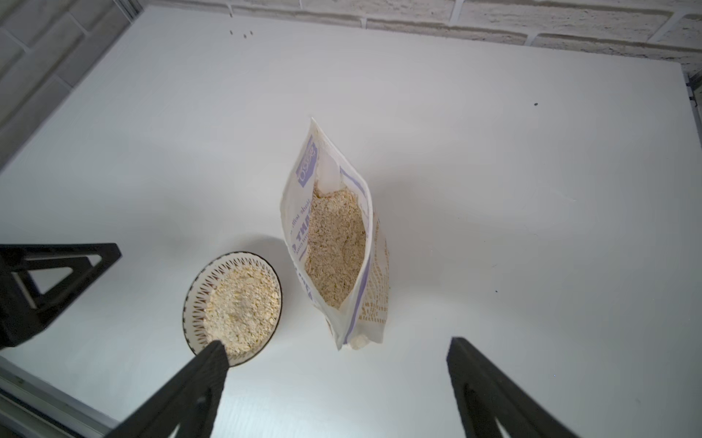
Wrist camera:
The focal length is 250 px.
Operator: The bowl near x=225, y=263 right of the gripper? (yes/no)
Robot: No.
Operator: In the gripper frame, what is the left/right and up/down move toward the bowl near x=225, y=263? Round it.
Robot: The alignment correction needed for the bowl near x=225, y=263 in the gripper's own frame is 15 cm left and 10 cm down.
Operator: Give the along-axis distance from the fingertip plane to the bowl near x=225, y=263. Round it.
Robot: Along the tool axis, the bowl near x=225, y=263 sits beyond the tool tip by 19 cm.
